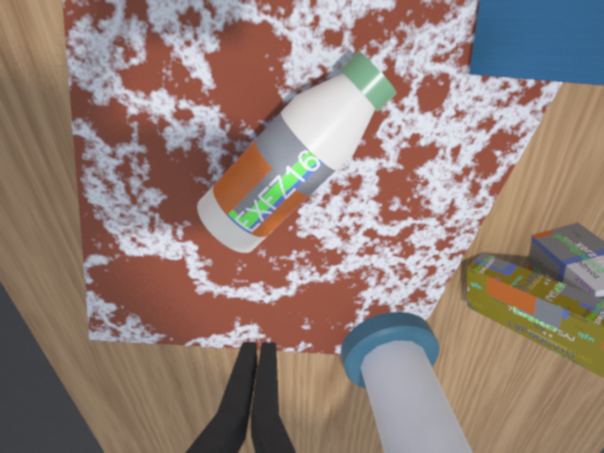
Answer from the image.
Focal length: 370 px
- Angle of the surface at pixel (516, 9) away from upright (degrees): 38°
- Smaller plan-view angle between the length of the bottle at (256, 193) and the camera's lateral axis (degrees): 45°
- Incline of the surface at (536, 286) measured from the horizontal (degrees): 90°
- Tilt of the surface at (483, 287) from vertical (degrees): 31°
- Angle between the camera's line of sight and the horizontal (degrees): 57°
